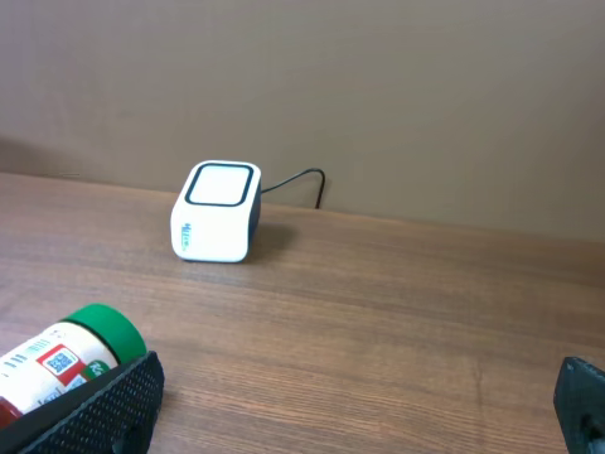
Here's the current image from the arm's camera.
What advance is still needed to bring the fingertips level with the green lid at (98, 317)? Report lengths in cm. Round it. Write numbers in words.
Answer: sixteen centimetres
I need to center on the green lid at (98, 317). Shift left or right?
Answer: left
